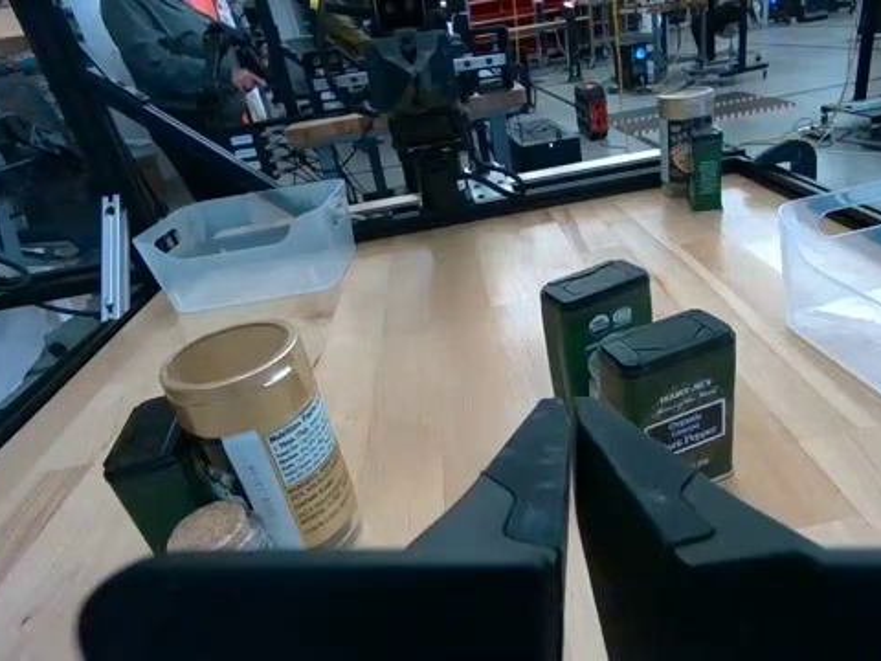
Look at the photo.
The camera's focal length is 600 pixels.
Which half of the photo, left or right, would you crop off to get rid of the tan-topped jar at [237, 377]?
left
If you pan a magnifier downward starting at the photo's top edge, which of the tan-topped jar at [237, 377] or the small jar at [217, 529] does it pass over first?
the tan-topped jar
Which half of the frame is the worse place to drop a tool that must not touch the tan-topped jar at [237, 377], right or left?
left
Splitting the image down the middle, would the left piece hold more or less of the small jar at [217, 529] than the right piece?
more
